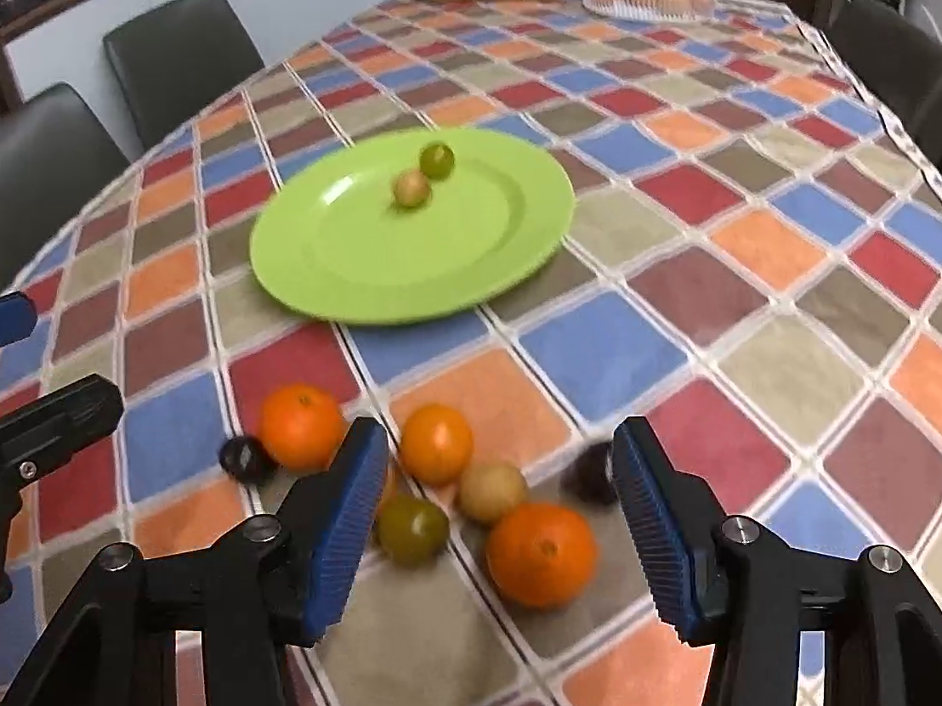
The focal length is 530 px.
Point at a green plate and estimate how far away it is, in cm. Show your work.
Position in the image: (338, 251)
Edges: (250, 255), (573, 195)
Size in pixels = sqrt((573 - 250)^2 + (255 - 195)^2) = 329 px
True size: about 21.7 cm
Depth = focal length * true size / size in pixels = 530 * 21.7 / 329 = 35.0 cm
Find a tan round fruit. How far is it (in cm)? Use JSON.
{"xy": [494, 489], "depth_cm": 19.1}
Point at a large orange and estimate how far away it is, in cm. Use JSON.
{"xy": [541, 547], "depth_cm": 16.3}
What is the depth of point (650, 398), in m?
0.244
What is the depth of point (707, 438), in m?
0.224
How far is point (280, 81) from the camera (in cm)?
65.4
